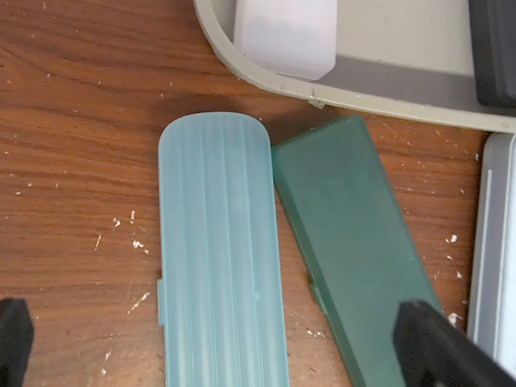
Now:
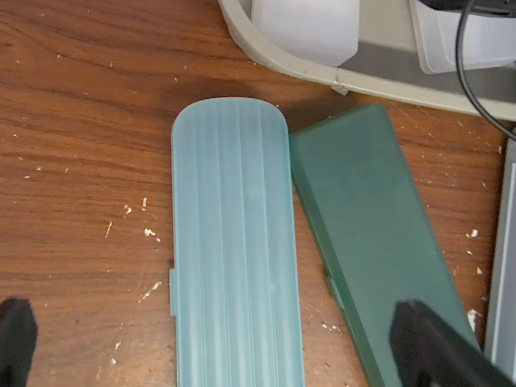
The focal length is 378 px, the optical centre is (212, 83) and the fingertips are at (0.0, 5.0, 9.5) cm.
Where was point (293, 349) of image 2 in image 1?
[277, 355]
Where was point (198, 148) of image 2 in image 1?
[183, 161]
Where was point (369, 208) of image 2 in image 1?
[349, 217]
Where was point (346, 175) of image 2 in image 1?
[327, 184]
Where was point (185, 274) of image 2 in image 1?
[172, 284]
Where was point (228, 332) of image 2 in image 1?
[215, 339]
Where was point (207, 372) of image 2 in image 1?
[194, 379]
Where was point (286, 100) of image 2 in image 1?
[269, 113]
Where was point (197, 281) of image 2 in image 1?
[184, 291]
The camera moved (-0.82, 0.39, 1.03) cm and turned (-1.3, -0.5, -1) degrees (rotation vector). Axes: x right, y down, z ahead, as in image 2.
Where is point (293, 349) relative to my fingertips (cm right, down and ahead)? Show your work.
Same point in image 1: (277, 355)
Lens distortion: small, but non-square pixels can throw off triangulation
Depth ≈ 22.8 cm
Right of the camera ≈ 4.9 cm
Down from the camera ≈ 15.0 cm
Offset = (right, down, depth) - fingertips = (4.9, 15.0, 22.8) - (0.0, 5.0, 9.5) = (4.9, 10.0, 13.3) cm
Between the fingers? no
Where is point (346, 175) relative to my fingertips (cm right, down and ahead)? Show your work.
Same point in image 1: (327, 184)
Lens distortion: small
Corrected for the turn = (327, 184) rotated by (1.3, 0.5, 1) degrees = (328, 177)
Shift in x = 328 - 346 = -18 px
Pixels from centre = 328 - 212 = 116 px
Depth = (focal length × move right - pixels from centre × move ahead) / shift = (378 × (-0.82) - 116 × 1.03) / (-18) = (-309.96 - 119.48) / (-18) = -429.44 / (-18) = 23.9 cm
Right of the camera ≈ 8.5 cm
Down from the camera ≈ 5.4 cm
Offset = (right, down, depth) - fingertips = (8.5, 5.4, 23.9) - (0.0, 5.0, 9.5) = (8.5, 0.4, 14.4) cm
Between the fingers? no
